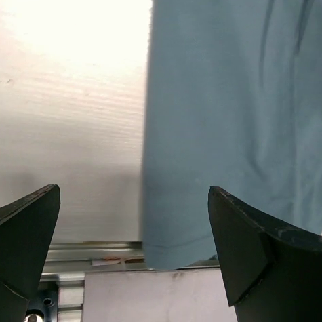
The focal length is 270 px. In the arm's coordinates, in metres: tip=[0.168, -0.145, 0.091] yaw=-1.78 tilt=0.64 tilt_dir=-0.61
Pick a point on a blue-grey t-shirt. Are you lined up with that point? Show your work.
Blue-grey t-shirt: pixel (235, 118)
Going straight down, the gripper lands at: (110, 155)
Offset right in the picture ≈ 0.113 m
Offset up in the picture ≈ 0.026 m
Picture right, in the arm's axes = (cos(yaw), sin(yaw)) = (cos(-1.78), sin(-1.78)) = (-0.208, -0.978)
Picture up, in the arm's axes = (-sin(yaw), cos(yaw)) = (0.978, -0.208)
Move = offset right · picture right + offset up · picture up = 0.113 · (-0.208, -0.978) + 0.026 · (0.978, -0.208) = (0.002, -0.116) m
Goal = tip + move = (0.168, -0.145) + (0.002, -0.116) = (0.170, -0.261) m
Length of the move = √(0.002² + (-0.116)²) = 0.116 m
Lined up (within 0.02 m)? 0.116 ≥ 0.02, so no
